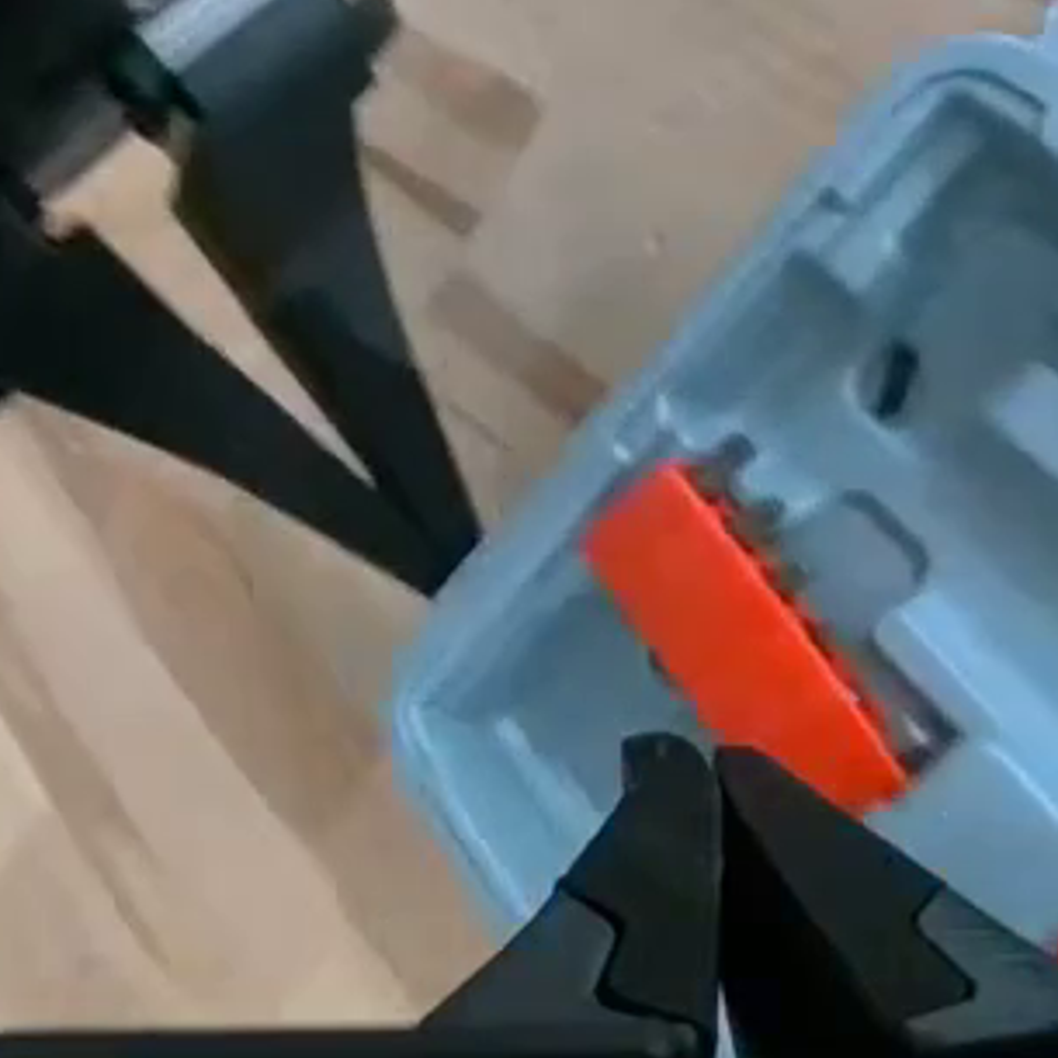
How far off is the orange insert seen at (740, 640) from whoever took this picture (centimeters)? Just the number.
14.1
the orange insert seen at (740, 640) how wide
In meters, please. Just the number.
0.018
